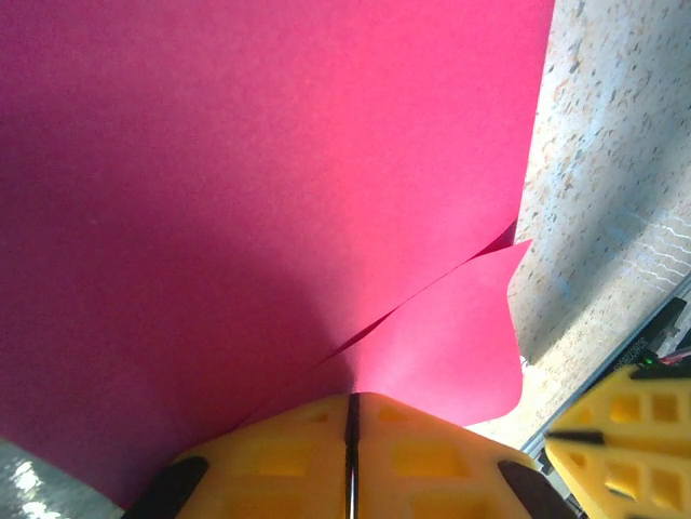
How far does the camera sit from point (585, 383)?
290 millimetres

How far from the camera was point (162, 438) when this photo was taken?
6.3 cm

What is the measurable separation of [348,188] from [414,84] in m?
0.02

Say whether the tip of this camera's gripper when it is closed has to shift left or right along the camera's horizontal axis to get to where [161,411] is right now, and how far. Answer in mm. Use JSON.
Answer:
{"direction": "left", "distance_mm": 28}

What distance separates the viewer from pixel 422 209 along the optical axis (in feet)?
0.25

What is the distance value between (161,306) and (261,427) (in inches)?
1.23

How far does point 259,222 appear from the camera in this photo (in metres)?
0.06

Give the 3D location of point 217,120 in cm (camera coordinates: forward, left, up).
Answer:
(4.6, 1.4, 1.5)

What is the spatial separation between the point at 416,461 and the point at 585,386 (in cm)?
28.6

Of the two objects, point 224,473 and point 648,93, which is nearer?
point 224,473

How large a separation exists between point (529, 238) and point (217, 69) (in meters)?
0.10

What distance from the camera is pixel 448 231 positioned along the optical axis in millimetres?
85

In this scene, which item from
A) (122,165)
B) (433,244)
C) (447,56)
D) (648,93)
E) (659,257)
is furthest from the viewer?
(659,257)

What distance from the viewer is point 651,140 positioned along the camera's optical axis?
139mm

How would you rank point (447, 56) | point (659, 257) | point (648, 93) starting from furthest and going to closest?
point (659, 257), point (648, 93), point (447, 56)

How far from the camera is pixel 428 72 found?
62mm

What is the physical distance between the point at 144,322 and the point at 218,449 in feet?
0.08

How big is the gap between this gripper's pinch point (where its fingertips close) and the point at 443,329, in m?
0.03

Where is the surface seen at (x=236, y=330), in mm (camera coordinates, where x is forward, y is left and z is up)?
(62, 16, -11)

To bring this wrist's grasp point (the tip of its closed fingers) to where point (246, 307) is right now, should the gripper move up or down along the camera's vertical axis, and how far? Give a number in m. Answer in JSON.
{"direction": "up", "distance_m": 0.027}

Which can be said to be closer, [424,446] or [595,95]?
[424,446]

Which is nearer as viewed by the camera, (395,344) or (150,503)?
(150,503)

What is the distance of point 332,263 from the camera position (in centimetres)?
6.8

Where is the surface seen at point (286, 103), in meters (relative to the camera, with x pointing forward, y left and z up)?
(0.050, 0.007, 0.018)

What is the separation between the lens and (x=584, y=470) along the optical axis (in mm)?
143

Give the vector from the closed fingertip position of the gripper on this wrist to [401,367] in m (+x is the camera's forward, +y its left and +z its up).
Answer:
(0.006, -0.012, 0.009)

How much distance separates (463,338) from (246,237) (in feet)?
0.25
